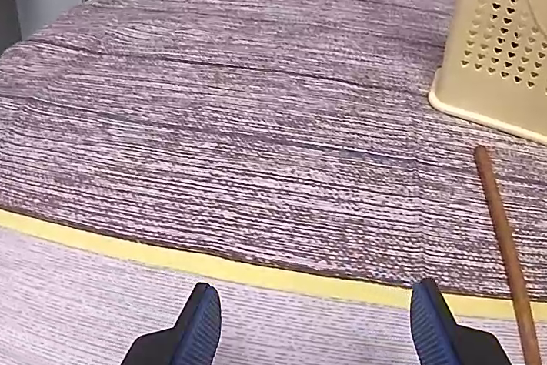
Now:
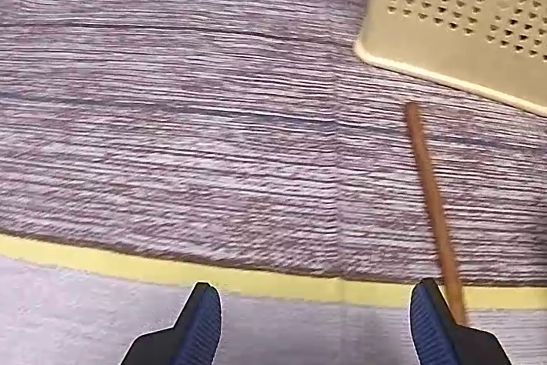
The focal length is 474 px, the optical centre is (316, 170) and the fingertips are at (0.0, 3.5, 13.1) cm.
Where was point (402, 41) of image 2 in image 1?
[473, 92]
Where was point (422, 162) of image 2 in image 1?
[492, 197]
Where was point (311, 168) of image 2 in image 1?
[398, 198]
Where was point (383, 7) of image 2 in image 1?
[457, 61]
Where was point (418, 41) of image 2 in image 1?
[487, 92]
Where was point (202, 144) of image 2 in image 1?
[301, 172]
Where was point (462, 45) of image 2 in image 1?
[525, 97]
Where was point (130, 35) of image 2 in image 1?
[224, 72]
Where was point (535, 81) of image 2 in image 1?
out of view
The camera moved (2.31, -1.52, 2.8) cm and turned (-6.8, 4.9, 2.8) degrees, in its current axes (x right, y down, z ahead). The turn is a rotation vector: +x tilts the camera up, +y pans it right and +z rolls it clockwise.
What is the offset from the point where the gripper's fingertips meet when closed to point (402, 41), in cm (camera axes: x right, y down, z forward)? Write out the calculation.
In image 1: (473, 92)
Lens distortion: too large to triangulate
Depth ≈ 26.2 cm
Right of the camera ≈ 5.0 cm
Down from the camera ≈ -7.4 cm
From the fingertips = (right, down, depth) − fingertips = (5.0, -7.4, 26.2) − (0.0, 3.5, 13.1) = (5.0, -10.9, 13.1) cm
Between the fingers? no
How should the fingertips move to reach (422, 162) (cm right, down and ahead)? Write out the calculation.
In image 1: (492, 197)
Lens distortion: small
With the camera's turn undone = (492, 197) rotated by (6.8, -4.9, -2.8) degrees = (447, 133)
Shift in y = 133 − 162 = -29 px
Pixels from centre = 133 − 170 = -37 px
Depth = (focal length × move down − pixels from centre × move ahead) / shift = (474 × (-1.52) − (-37) × 2.8) / (-29) = (-720.48 − (-103.6)) / (-29) = -616.88 / (-29) = 21.3 cm
Right of the camera = (x − centre x) × depth / focal length = (422 − 316) × 21.3 / 474 = 4.8 cm
Down from the camera = (y − centre y) × depth / focal length = (162 − 170) × 21.3 / 474 = -0.4 cm
From the fingertips = (right, down, depth) − fingertips = (4.8, -0.4, 21.3) − (0.0, 3.5, 13.1) = (4.8, -3.9, 8.2) cm
Between the fingers? no
